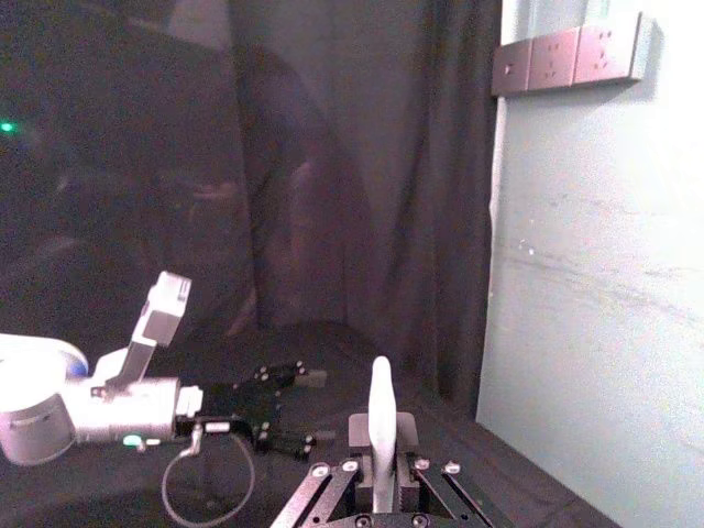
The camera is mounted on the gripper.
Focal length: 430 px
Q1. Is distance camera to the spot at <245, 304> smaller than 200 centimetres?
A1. yes

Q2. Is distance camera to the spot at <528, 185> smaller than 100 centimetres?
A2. yes

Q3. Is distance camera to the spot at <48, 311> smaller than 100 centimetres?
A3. yes

